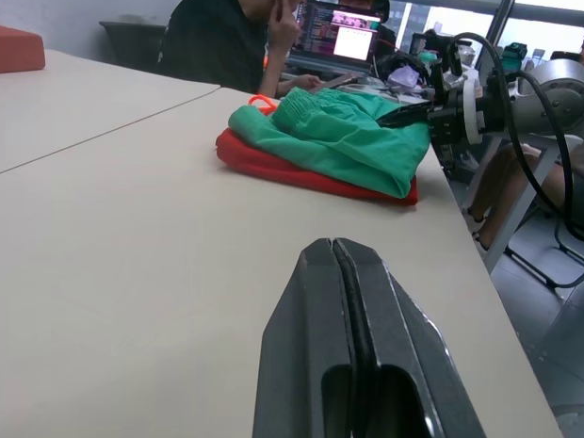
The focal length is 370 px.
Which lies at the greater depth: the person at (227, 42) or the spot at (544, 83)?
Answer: person at (227, 42)
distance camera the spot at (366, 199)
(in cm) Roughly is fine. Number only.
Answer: 37
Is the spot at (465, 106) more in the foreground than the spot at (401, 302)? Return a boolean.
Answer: False
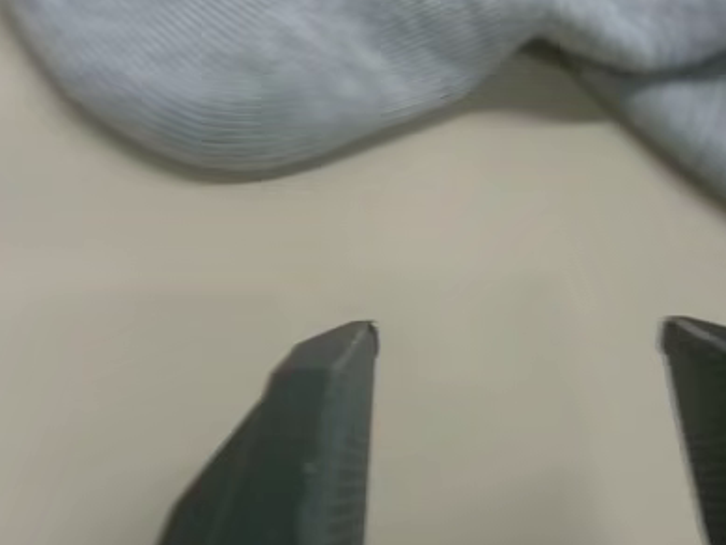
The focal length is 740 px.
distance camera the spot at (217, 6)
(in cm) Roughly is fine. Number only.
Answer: 14
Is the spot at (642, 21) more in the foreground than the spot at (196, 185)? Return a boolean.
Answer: False
